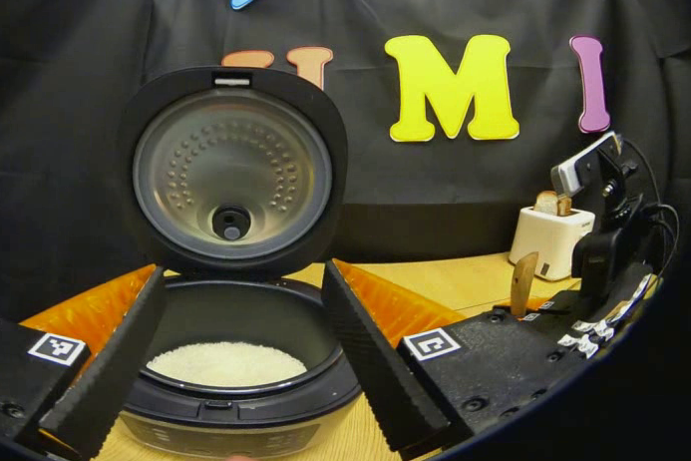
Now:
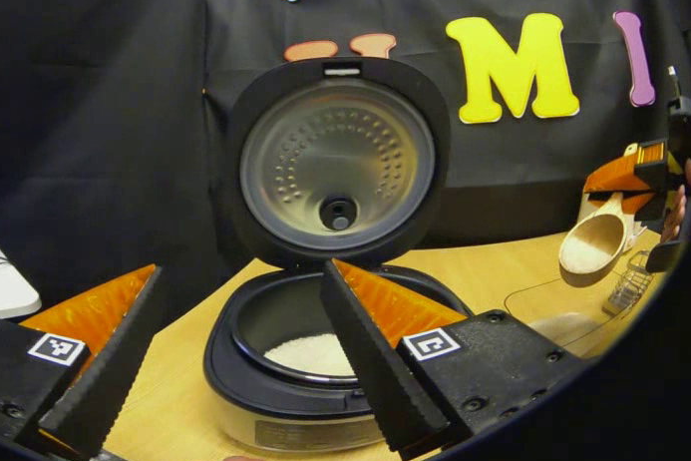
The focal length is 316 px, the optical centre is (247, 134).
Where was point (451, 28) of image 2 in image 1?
[390, 45]
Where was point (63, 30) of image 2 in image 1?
[8, 23]
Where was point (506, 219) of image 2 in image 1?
[435, 236]
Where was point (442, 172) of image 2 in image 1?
[339, 188]
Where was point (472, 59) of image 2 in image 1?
[408, 77]
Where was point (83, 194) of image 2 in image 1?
[12, 188]
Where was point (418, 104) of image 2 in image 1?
[312, 118]
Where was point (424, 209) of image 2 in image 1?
[322, 224]
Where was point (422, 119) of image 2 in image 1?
[316, 133]
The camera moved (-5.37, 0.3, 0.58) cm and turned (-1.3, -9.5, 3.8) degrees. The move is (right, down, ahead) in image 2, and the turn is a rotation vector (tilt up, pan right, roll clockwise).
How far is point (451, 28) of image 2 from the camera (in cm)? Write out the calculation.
Same point in image 1: (390, 45)
Lens distortion: too large to triangulate
Depth by eye ≈ 63.1 cm
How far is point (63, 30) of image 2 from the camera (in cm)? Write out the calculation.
Same point in image 1: (8, 23)
Lens distortion: too large to triangulate
Depth by eye ≈ 70.1 cm
